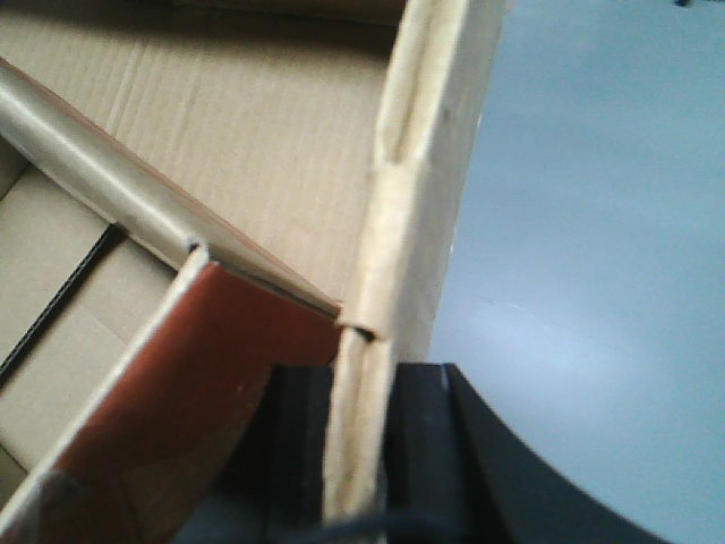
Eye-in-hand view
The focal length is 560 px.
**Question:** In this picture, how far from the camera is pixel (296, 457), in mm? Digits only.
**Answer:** 85

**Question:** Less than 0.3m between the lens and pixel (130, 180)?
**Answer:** yes

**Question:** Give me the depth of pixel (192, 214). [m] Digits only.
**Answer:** 0.152

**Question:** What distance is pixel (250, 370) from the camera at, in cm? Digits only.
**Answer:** 15.9

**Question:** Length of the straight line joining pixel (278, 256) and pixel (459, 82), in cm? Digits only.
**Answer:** 15.2

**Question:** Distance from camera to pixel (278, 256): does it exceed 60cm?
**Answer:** no

